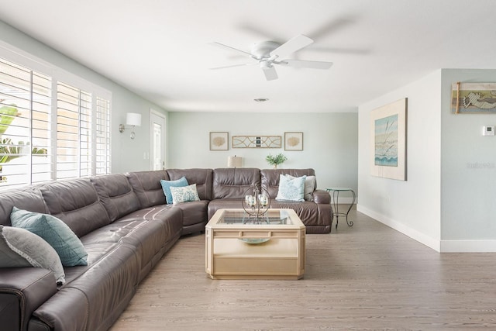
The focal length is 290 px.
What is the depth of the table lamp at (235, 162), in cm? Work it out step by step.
Edges: (227, 161), (243, 161)
Physical size ≈ 34.8 cm
Size in pixels = 243 − 227 = 16 px
Depth = focal length × physical size / size in pixels = 290 × 34.8 / 16 = 630.8 cm
